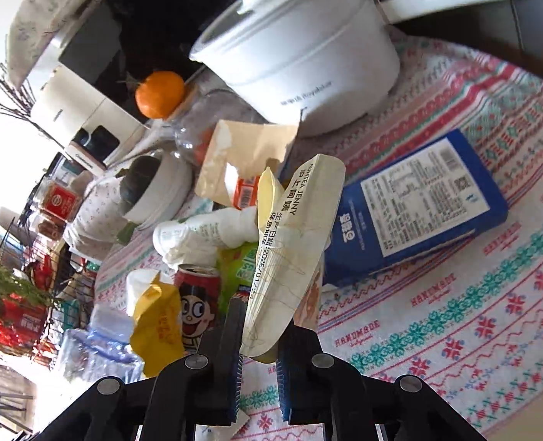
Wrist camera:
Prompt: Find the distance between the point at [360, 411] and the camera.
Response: approximately 5.2cm

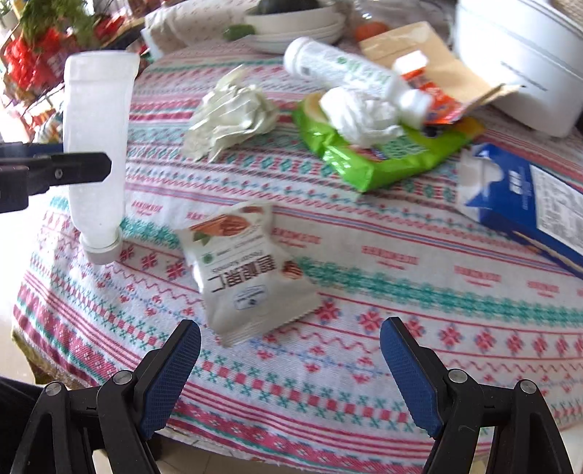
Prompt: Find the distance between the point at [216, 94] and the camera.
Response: approximately 22.3cm

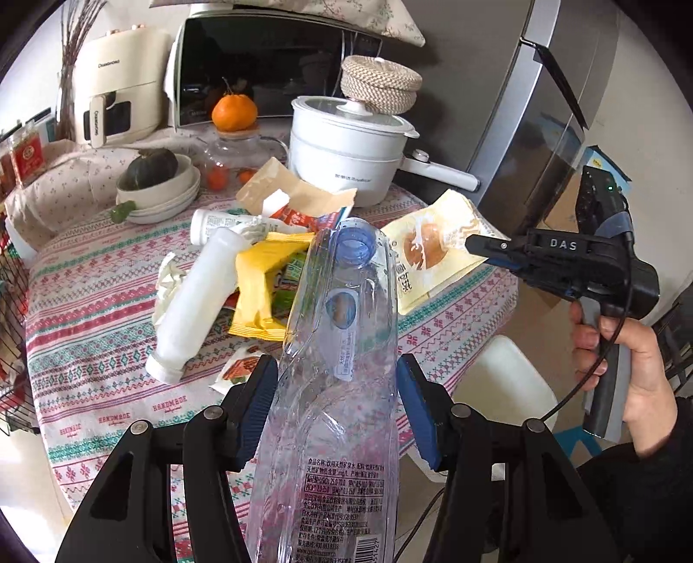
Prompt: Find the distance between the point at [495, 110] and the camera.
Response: approximately 42.6cm

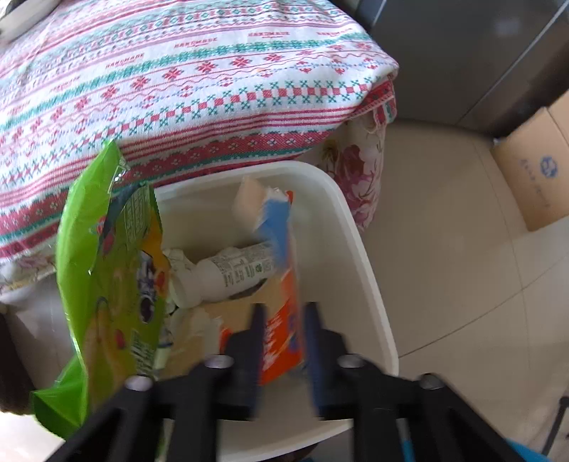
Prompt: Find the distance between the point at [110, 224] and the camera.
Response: approximately 10.4cm

